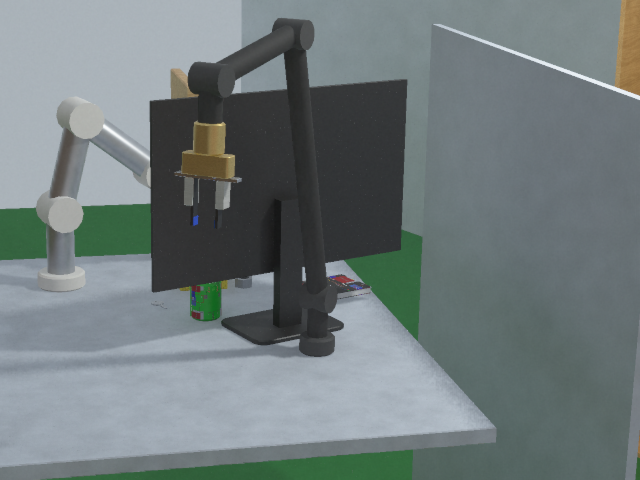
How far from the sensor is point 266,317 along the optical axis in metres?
2.88

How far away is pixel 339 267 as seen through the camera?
129.56 inches

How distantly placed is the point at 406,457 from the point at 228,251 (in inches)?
75.90

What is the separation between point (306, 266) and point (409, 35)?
14.875ft

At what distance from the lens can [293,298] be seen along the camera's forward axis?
2823mm

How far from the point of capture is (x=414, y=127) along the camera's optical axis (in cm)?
708.5

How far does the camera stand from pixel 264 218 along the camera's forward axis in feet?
9.08

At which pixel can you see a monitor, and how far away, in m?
[269,195], 2.762 m

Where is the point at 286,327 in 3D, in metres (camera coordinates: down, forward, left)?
(0.181, 2.825, 0.069)

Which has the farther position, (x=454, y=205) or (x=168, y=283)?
(x=454, y=205)

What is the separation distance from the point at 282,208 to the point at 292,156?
10.9 cm

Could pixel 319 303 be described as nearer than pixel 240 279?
Yes

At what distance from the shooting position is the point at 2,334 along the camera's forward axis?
277.5cm

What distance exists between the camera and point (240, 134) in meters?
2.69

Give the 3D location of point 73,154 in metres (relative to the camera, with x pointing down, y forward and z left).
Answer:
(-0.188, 3.007, 0.543)

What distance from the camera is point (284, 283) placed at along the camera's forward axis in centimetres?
280.1

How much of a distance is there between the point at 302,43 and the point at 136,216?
5101 millimetres

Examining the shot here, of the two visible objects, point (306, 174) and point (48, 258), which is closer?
point (306, 174)
